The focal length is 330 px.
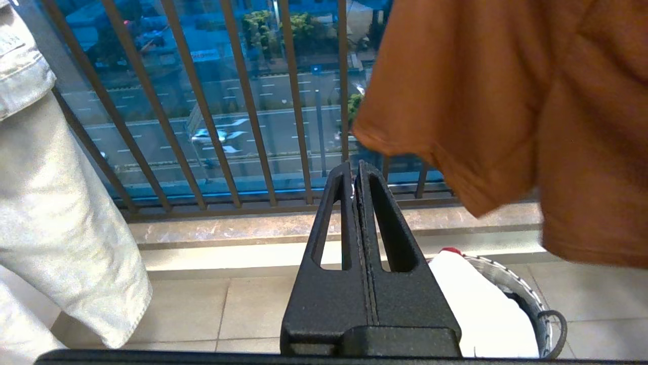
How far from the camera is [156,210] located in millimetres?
1250

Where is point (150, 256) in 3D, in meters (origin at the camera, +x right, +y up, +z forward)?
(-0.667, -0.278, 1.284)

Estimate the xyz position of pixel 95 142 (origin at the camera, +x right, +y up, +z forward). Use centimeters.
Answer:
(-71.6, 13.5, 104.7)

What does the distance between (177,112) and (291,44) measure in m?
0.401

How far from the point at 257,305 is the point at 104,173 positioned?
2.425 ft

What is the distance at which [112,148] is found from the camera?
1063mm

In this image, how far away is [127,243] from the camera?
2.563ft

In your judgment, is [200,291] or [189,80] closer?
[189,80]

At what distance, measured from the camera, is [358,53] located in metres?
0.843

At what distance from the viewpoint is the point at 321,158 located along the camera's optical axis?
110.7cm

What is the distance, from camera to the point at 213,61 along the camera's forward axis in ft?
2.809

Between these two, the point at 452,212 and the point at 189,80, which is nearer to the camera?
the point at 189,80

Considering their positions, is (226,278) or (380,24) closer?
(380,24)

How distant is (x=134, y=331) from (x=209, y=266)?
0.365 meters

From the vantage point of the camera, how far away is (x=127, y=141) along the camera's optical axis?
40.46 inches

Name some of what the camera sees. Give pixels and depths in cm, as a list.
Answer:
- laundry basket (511, 288): 94.0 cm

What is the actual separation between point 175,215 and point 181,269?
0.864ft

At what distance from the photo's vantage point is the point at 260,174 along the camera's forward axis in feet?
3.792
